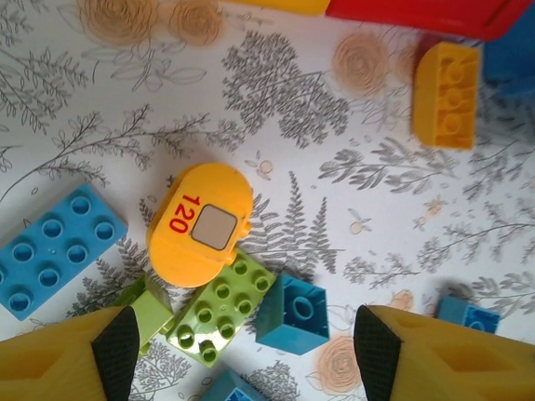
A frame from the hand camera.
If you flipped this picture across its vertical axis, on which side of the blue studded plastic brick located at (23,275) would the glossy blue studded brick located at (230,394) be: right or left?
Left
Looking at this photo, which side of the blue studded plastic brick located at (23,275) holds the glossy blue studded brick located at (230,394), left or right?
Right
